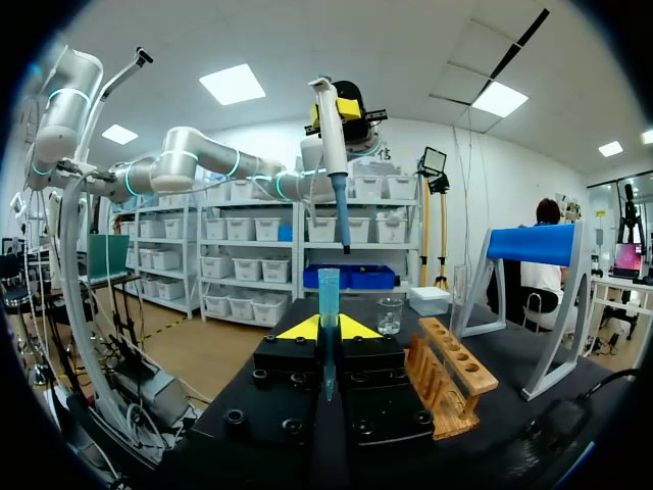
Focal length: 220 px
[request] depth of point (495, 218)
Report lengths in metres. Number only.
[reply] 2.37
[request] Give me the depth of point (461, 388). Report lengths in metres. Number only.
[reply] 0.24
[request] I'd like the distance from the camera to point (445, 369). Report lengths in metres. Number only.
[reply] 0.22
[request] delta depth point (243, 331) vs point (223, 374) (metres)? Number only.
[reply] 0.79
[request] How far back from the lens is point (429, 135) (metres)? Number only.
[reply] 2.46
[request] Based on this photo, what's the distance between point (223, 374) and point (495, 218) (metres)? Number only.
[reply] 3.54
